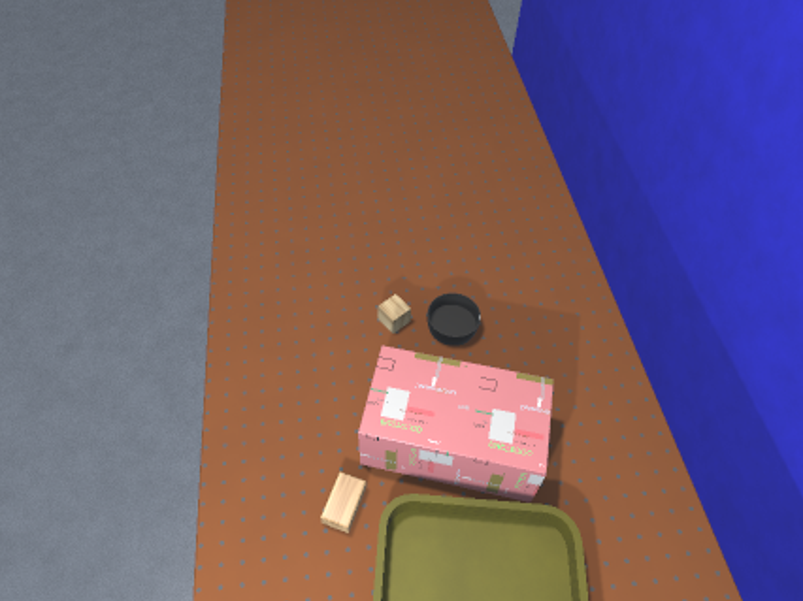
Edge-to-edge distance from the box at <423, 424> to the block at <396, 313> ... 7.1 centimeters
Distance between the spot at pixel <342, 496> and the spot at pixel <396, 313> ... 23.5 centimeters
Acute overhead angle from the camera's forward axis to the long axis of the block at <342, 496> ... 17 deg
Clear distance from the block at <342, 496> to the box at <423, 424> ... 2.2 centimeters
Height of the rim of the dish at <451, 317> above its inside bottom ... 2.1 centimeters
